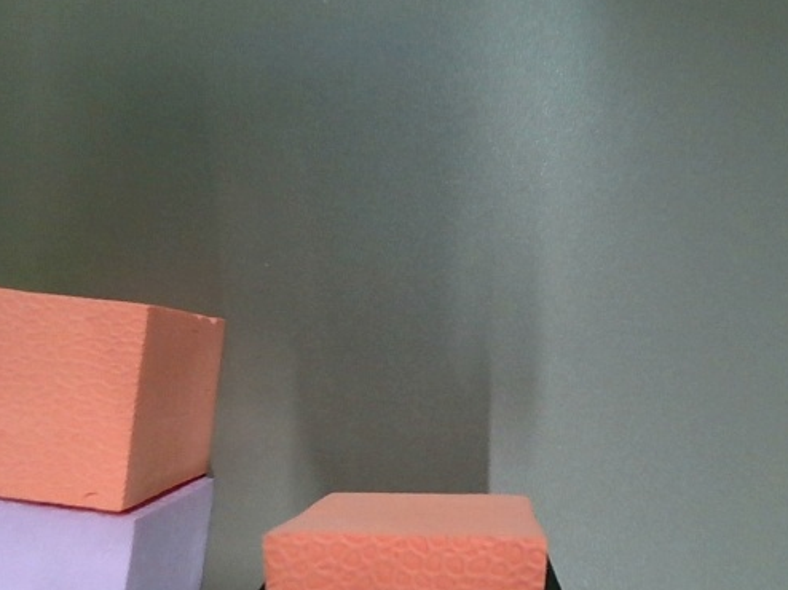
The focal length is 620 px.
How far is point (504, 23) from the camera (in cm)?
24.2
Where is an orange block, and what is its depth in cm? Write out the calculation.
Location: (78, 401)
Opposite edges: (61, 503), (85, 299)
Span in pixels = sqrt((85 - 61)**2 + (503 - 299)**2) = 205 px
Actual span ~ 5.8 cm
Depth = focal length * actual span / span in pixels = 620 * 5.8 / 205 = 17.5 cm
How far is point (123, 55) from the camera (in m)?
0.241
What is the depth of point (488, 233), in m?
0.238
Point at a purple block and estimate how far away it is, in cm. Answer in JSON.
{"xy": [40, 578], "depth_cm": 17.2}
